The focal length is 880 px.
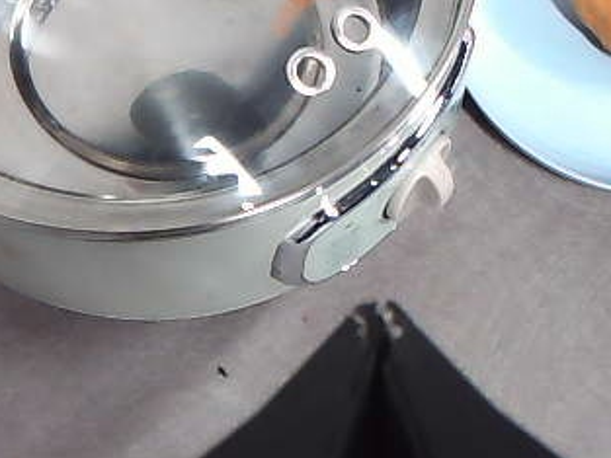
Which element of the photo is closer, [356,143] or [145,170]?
[356,143]

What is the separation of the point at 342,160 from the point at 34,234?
99 millimetres

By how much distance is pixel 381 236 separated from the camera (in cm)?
35.6

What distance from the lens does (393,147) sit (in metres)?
0.301

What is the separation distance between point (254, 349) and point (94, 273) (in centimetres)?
11.1

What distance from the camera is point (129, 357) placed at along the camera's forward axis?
403 mm

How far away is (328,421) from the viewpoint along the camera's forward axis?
0.313 ft

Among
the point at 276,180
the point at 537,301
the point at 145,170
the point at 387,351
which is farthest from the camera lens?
the point at 537,301

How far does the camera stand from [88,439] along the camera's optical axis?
39.3 centimetres

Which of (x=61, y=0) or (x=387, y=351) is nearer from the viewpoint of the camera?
(x=387, y=351)

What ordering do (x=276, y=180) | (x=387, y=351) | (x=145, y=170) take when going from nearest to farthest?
(x=387, y=351) → (x=276, y=180) → (x=145, y=170)

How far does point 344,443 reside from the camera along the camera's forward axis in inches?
3.78

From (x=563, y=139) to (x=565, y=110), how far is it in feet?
0.055

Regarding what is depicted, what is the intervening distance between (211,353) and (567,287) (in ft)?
0.550

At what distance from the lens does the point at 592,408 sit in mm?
401

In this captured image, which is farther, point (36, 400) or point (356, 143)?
point (36, 400)

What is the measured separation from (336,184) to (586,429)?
188 mm

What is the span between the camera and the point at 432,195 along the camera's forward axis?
33.7 cm

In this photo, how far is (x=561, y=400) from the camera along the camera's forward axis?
1.319 feet

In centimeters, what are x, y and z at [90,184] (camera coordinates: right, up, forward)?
(-8.7, 1.9, 37.1)

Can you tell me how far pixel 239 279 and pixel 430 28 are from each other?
11.4cm

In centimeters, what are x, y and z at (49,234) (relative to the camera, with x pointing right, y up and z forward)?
(-7.8, -0.1, 28.1)

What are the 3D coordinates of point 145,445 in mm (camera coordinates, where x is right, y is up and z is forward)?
(-67, -91, 392)
